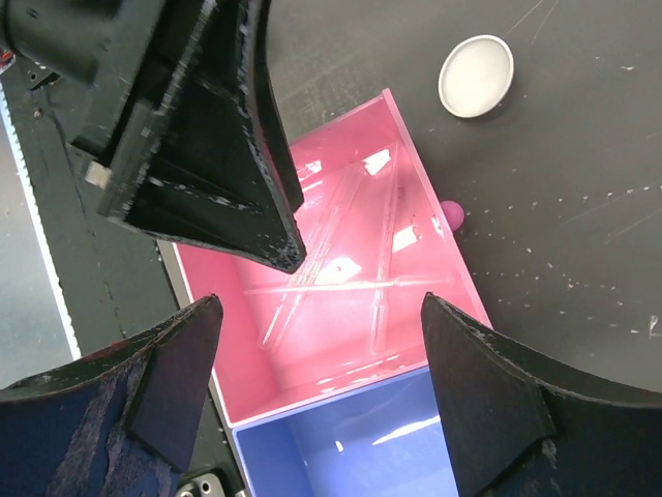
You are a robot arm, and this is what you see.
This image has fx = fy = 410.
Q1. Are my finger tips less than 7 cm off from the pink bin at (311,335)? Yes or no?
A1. no

